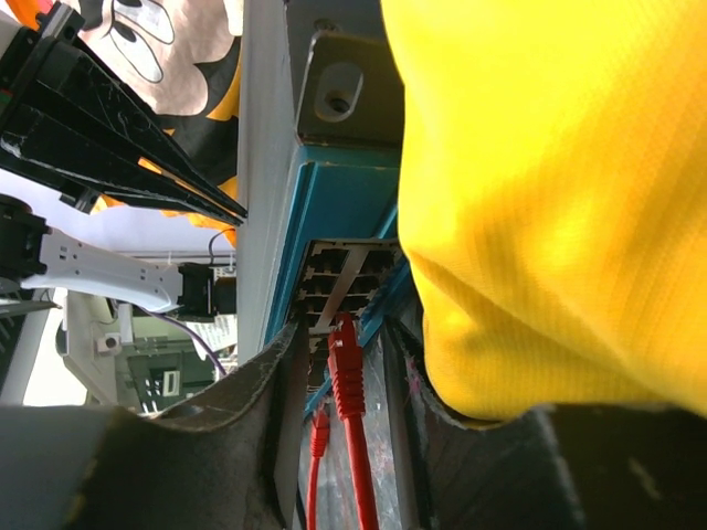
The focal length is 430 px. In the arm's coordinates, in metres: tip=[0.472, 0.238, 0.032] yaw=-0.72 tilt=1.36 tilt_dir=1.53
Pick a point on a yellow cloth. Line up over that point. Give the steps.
Yellow cloth: pixel (554, 177)
Spot straight below the gripper: (345, 326)
Error right in the image ≈ 0.105 m
Error up in the image ≈ 0.031 m
Image right, in the arm's axes = (cos(yaw), sin(yaw)) = (cos(-0.72), sin(-0.72)) = (0.752, -0.659)
Image up, in the arm's axes = (-sin(yaw), cos(yaw)) = (0.659, 0.752)
Move = error right × image right + error up × image up = 0.105 × (0.752, -0.659) + 0.031 × (0.659, 0.752) = (0.099, -0.046) m
Goal = tip + move = (0.472, 0.238) + (0.099, -0.046) = (0.571, 0.192) m
Distance to move = √(0.099² + (-0.046)²) = 0.109 m
Lined up already (within 0.02 m)? 0.109 ≥ 0.02, so no
